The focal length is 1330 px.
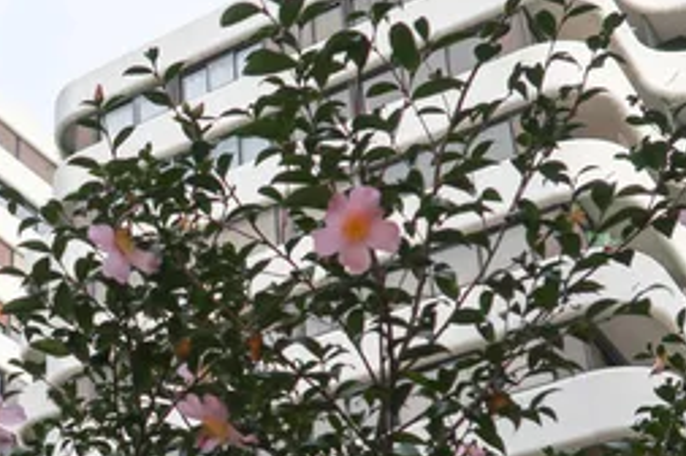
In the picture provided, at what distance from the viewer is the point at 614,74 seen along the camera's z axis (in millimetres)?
21641

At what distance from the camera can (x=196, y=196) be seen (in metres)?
3.23

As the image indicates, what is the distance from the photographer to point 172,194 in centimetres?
314

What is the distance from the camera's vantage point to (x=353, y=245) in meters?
2.51

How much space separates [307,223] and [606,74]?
19.3m

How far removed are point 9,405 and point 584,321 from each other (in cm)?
133

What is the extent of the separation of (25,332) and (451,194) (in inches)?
497

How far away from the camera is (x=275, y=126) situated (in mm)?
2767

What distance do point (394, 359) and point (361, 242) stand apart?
320 mm

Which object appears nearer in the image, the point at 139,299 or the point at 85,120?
the point at 139,299

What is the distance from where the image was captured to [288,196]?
2.82 m

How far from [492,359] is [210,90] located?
20689 mm

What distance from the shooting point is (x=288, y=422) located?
2.86m

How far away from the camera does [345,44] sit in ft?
8.84

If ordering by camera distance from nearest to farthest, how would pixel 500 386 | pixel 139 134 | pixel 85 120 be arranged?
pixel 500 386 → pixel 85 120 → pixel 139 134

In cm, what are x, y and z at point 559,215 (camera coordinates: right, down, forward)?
(49, -3, 313)

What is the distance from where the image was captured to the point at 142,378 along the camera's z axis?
286 cm

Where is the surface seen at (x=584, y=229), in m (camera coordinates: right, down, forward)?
(0.57, 0.00, 3.26)

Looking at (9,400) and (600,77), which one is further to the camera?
(600,77)

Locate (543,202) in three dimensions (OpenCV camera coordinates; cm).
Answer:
(267, -34, 1838)

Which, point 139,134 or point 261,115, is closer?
point 261,115

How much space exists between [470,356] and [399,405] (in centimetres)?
33

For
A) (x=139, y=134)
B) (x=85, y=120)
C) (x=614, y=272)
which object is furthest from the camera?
(x=139, y=134)
